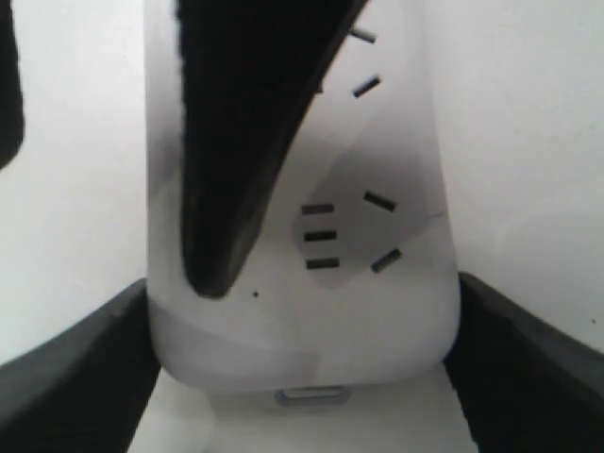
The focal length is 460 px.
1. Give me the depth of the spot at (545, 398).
7.4 centimetres.
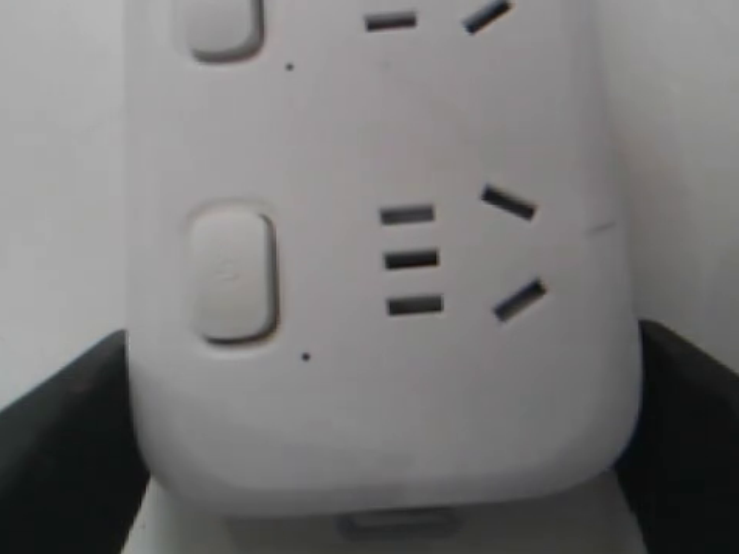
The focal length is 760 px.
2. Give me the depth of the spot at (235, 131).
10.3 centimetres.
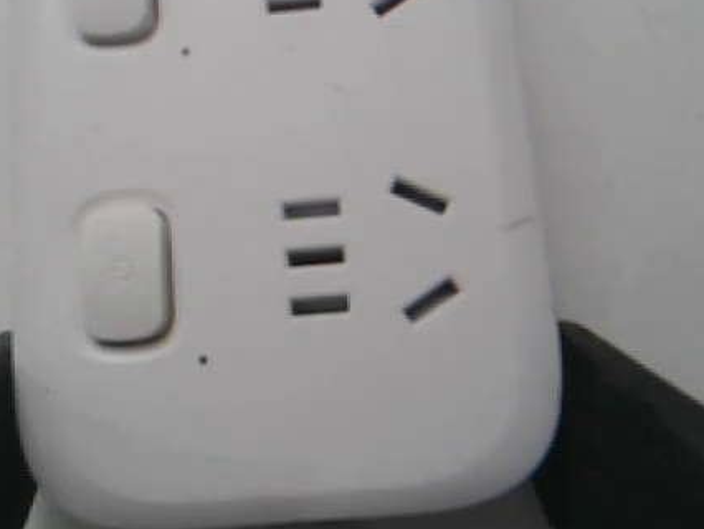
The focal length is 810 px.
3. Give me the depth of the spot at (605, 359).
10.6 centimetres.
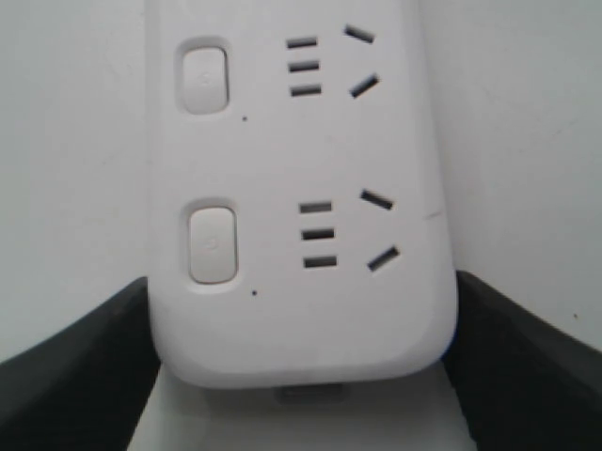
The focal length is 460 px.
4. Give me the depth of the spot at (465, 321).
10.8 centimetres.
